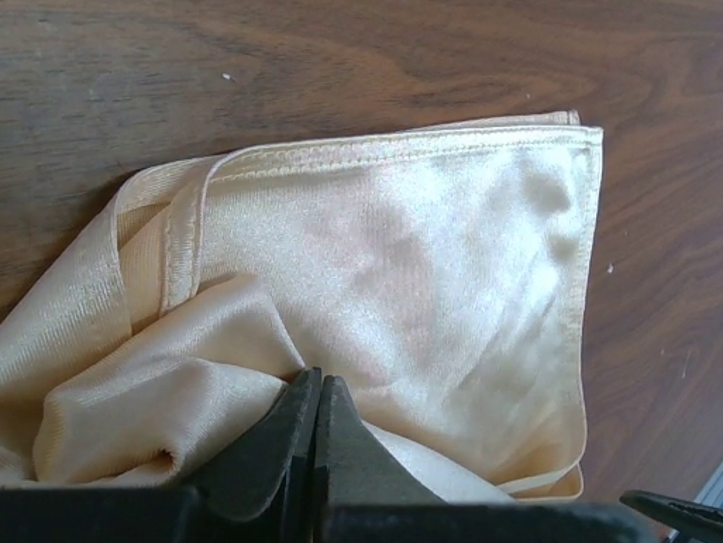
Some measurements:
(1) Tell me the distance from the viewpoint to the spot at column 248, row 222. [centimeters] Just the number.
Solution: 13.2
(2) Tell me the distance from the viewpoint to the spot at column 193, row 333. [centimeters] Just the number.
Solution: 11.9
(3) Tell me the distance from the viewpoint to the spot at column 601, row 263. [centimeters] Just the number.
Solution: 26.7
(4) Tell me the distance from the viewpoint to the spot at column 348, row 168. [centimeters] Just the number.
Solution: 14.9
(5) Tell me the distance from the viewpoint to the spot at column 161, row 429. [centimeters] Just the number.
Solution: 10.9
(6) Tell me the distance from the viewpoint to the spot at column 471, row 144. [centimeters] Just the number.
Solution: 18.2
